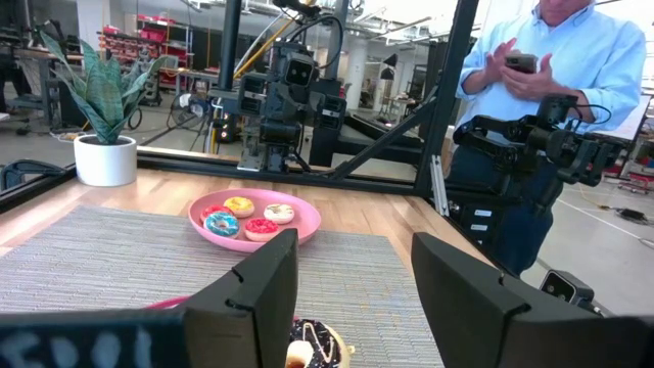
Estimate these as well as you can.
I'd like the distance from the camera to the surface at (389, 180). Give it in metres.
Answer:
0.848 m.
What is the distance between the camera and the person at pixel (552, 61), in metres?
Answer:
0.834 m.
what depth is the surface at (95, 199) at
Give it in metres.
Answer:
0.541 m.
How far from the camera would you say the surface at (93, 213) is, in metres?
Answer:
0.502 m.
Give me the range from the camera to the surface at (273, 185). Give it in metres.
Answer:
0.730 m.
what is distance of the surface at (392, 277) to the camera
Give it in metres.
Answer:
0.473 m.
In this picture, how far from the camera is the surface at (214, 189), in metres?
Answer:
0.656 m.
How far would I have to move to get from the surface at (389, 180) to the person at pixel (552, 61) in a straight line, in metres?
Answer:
0.512 m.
